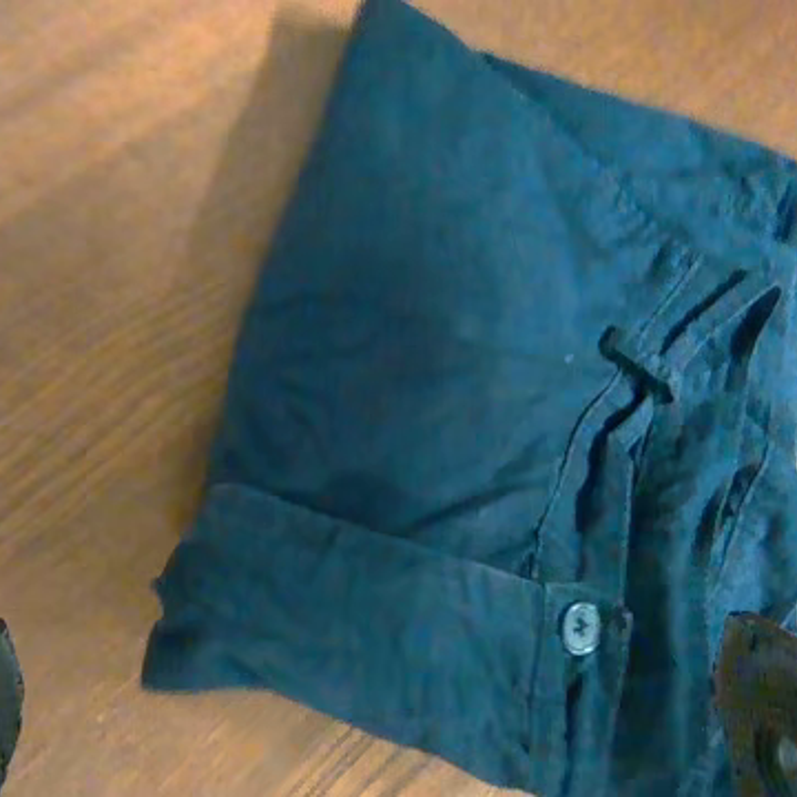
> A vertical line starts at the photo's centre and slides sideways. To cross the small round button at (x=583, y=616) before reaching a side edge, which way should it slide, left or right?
Right
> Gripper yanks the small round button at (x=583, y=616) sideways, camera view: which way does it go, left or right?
Left
